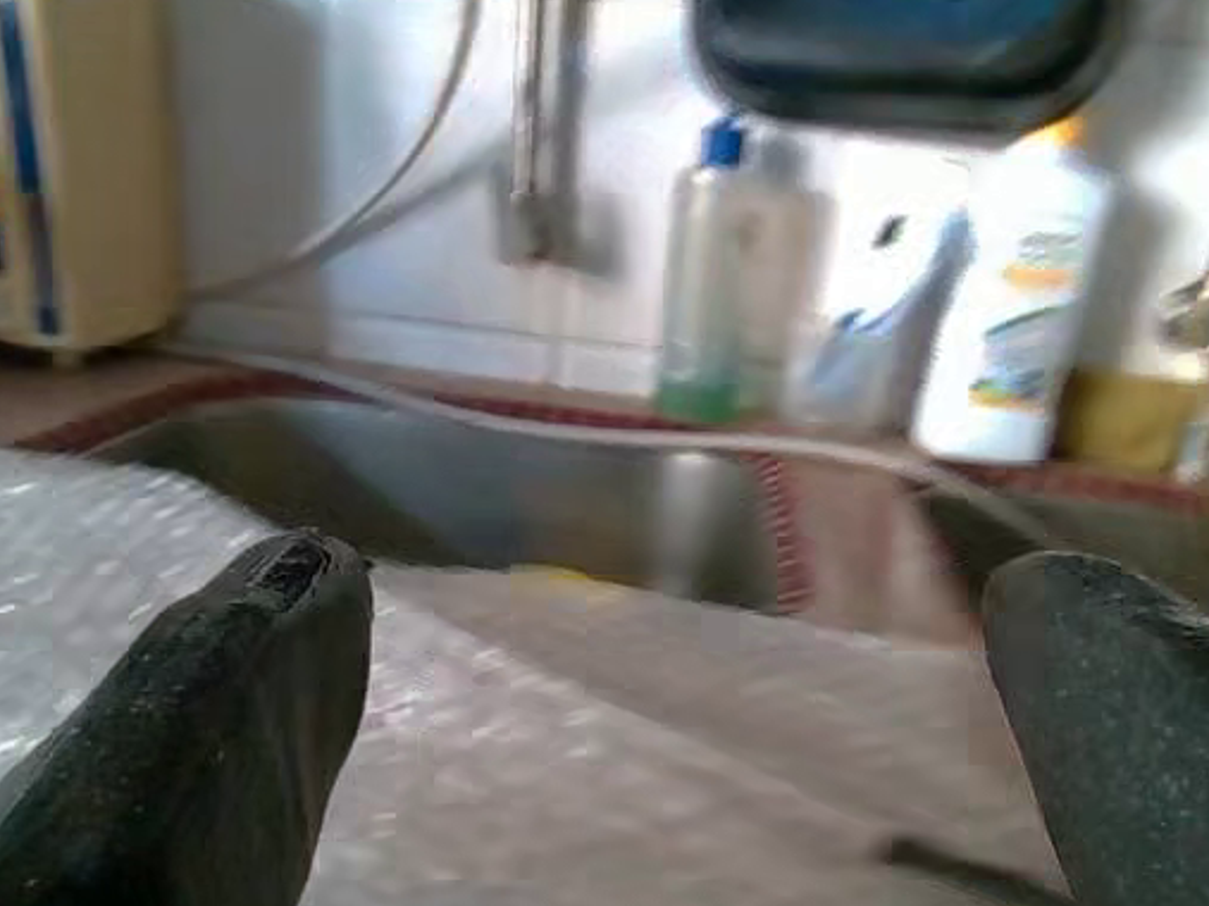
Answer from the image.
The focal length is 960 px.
physical length of the soap bottle at x=1002, y=358 ... 8.5 inches
the soap bottle at x=1002, y=358 aperture needed ... 2.9 inches
the soap bottle at x=1002, y=358 distance from lens ... 24.0 inches
